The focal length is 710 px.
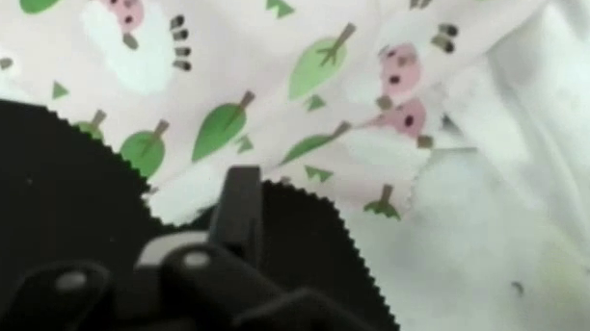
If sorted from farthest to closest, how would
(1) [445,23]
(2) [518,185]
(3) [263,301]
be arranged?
(2) [518,185]
(1) [445,23]
(3) [263,301]

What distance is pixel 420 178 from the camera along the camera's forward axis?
0.645 feet

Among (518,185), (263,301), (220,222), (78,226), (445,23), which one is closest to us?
(263,301)

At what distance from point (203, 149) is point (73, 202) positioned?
46mm

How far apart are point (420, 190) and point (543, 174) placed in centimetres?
3.3

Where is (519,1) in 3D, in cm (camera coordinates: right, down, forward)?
(5.3, -3.9, 16.4)

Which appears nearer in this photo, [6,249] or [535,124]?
[535,124]

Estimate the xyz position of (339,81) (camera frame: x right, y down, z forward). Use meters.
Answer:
(0.012, -0.022, 0.183)

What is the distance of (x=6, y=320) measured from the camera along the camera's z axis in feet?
0.335

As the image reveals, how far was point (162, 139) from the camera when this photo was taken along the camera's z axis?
202 millimetres

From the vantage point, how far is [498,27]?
0.168m

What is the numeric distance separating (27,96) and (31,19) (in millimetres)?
22

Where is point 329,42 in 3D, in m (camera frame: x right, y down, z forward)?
(0.009, -0.032, 0.181)

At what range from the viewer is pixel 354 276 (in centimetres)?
21.1

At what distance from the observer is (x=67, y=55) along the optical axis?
0.199 m

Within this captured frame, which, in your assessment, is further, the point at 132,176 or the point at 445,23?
the point at 132,176

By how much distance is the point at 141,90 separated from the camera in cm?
19.8

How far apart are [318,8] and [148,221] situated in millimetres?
82

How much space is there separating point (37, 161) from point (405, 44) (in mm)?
114

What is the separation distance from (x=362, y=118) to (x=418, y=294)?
5.9 cm

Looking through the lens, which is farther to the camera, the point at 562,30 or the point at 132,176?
the point at 132,176

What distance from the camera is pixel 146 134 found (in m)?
0.202

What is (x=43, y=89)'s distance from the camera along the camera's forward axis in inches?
8.00
